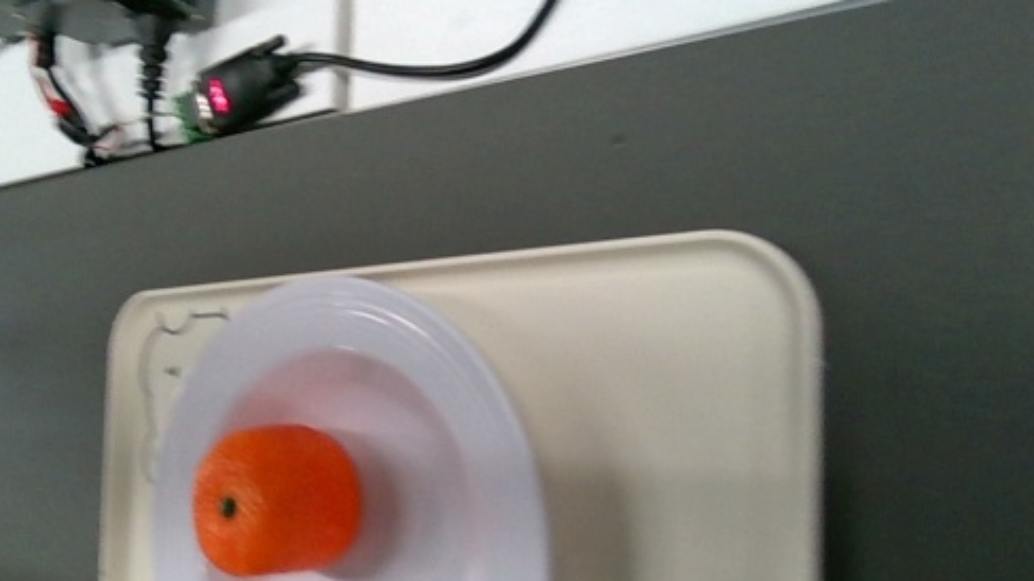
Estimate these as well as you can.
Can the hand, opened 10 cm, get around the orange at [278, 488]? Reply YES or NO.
YES
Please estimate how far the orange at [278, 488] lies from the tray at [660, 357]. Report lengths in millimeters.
about 153 mm
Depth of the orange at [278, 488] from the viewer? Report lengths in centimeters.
about 32.0 cm
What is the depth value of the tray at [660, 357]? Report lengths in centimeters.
about 29.8 cm
